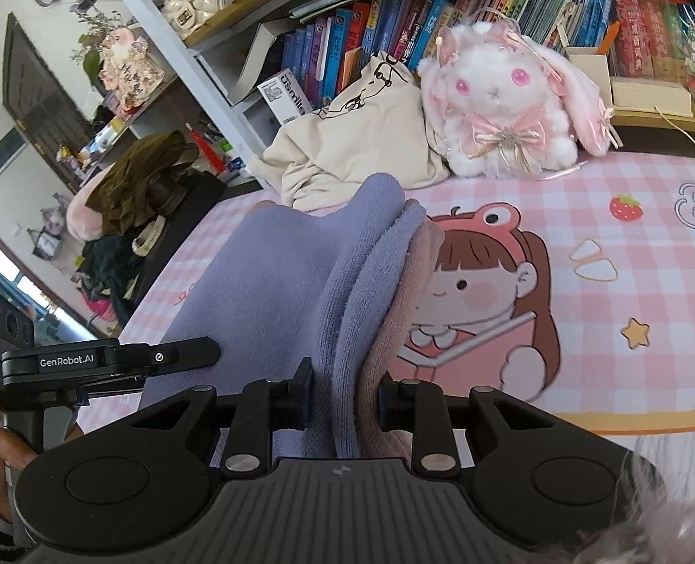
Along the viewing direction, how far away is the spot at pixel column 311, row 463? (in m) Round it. about 0.06 m
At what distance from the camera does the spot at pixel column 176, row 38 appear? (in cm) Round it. about 39 cm
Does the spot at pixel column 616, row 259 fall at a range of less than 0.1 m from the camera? no
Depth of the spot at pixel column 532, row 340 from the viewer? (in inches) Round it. about 8 in
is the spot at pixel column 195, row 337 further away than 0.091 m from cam yes
